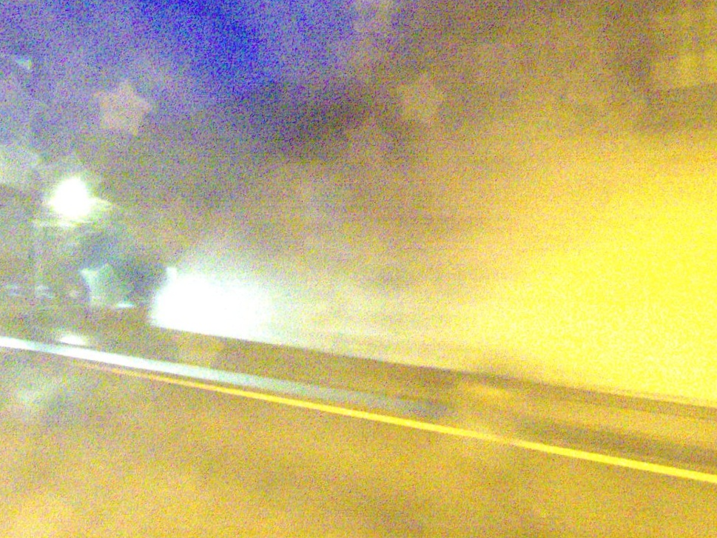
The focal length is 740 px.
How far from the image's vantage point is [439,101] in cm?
837

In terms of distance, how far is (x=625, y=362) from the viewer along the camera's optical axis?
6.74 meters

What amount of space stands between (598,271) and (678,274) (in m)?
0.77

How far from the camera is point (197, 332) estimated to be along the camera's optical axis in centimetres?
1216

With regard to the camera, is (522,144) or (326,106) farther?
(326,106)

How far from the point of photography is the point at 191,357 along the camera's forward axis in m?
12.4

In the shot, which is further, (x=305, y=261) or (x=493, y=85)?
(x=305, y=261)

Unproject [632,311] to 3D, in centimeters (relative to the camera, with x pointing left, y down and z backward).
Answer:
(-252, 38, -676)

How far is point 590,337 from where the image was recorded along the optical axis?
7.03 m

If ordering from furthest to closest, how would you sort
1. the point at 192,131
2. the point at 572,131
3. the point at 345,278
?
1. the point at 192,131
2. the point at 345,278
3. the point at 572,131

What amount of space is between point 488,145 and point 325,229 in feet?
9.42

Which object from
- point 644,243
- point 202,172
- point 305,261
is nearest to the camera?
point 644,243

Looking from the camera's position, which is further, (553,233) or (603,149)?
(553,233)

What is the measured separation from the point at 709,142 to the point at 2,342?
415 inches

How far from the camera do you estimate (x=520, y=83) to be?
24.8 feet

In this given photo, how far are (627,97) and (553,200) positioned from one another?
123cm

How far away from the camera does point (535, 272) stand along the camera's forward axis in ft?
24.9

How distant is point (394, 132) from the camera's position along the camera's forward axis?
8.96 m

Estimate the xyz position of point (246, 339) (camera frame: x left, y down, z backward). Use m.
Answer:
(1.67, 1.02, -11.11)

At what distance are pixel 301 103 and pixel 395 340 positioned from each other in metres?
4.04

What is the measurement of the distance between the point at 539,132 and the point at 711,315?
96.3 inches

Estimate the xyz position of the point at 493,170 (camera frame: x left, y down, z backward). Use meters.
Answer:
(-1.46, -1.04, -7.96)

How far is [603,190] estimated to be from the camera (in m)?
7.03
